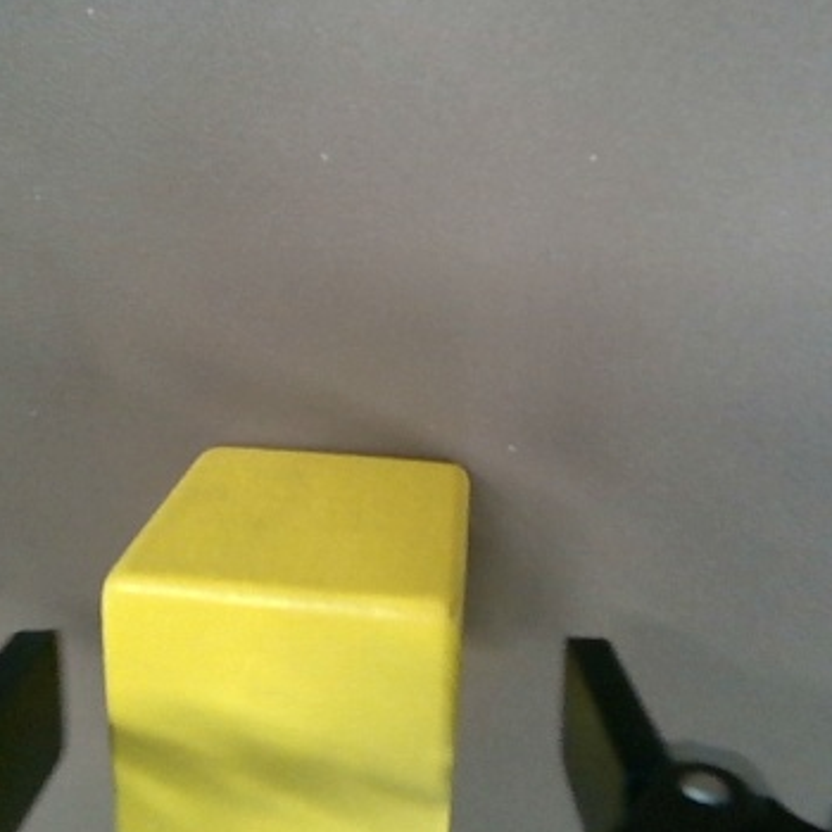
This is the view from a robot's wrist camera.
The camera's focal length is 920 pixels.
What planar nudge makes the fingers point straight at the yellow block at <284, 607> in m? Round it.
0.00m left, 0.03m up
